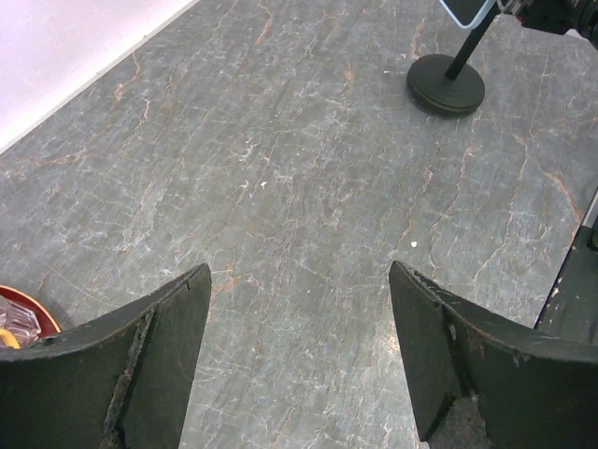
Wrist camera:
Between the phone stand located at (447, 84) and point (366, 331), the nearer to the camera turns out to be point (366, 331).
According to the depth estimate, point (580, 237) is 426mm from the camera.
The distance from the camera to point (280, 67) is 576mm.
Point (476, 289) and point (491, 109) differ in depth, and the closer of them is point (476, 289).
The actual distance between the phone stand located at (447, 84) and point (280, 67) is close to 252mm.
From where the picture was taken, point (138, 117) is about 544mm away.
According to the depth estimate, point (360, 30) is 607mm from the camera.
